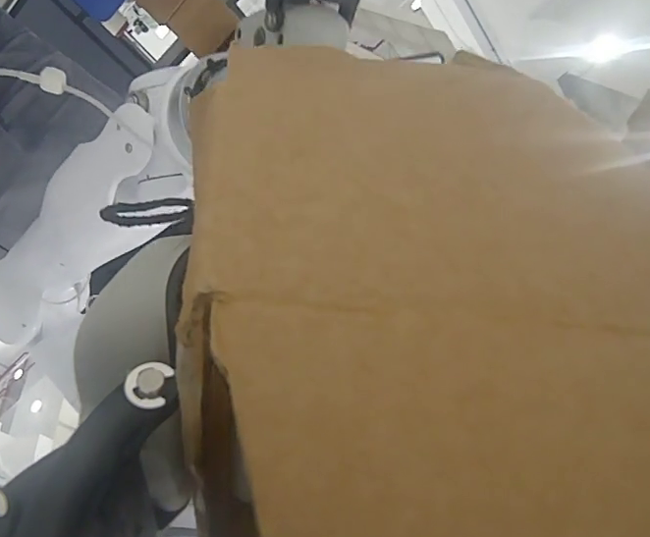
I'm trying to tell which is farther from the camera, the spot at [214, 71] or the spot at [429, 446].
The spot at [214, 71]
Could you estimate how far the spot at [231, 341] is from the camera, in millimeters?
Approx. 72 mm
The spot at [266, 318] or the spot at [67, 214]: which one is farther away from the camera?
The spot at [67, 214]
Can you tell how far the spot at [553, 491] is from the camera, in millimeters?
Approx. 72 mm
